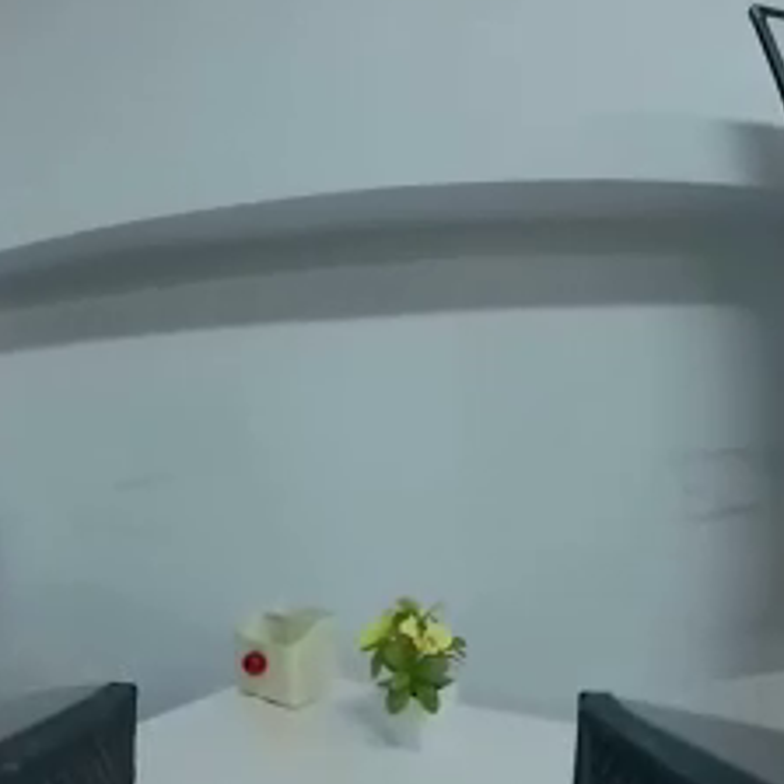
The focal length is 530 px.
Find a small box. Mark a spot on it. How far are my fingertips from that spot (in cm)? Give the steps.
Where the fingertips would meet: pixel (321, 690), depth ≈ 10.7 cm
Small box: pixel (288, 663), depth ≈ 65.5 cm
Ahead = object depth - fingertip depth = 65.5 - 10.7 = 54.8 cm
Right of the fingertips ≈ -7.8 cm
Down from the fingertips ≈ 23.4 cm
Distance = sqrt(ahead^2 + right^2 + down^2) = sqrt(54.8^2 + (-7.8)^2 + 23.4^2) = 60.1 cm
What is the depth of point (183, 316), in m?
1.018
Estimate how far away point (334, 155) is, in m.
0.841
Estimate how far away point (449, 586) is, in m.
0.912
